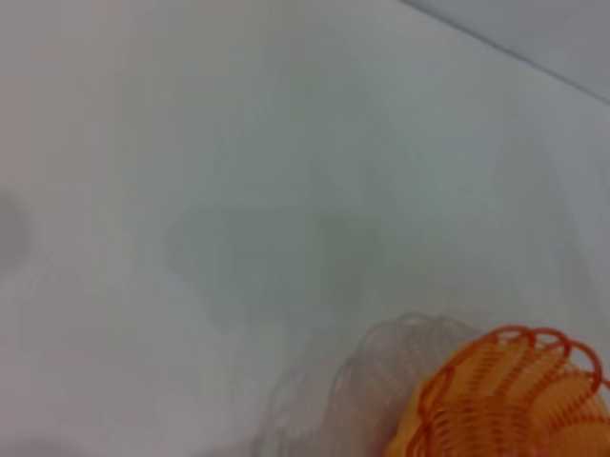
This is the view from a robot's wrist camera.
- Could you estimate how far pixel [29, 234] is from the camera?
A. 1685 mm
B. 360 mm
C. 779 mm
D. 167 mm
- D
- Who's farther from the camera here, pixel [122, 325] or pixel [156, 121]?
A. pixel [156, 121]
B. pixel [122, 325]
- A
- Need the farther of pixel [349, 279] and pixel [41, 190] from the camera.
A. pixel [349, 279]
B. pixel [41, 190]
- A
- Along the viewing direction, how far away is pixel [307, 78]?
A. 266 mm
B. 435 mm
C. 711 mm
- A
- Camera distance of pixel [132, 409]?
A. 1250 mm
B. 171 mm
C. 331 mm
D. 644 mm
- B
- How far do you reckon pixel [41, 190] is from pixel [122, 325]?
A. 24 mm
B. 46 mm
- B
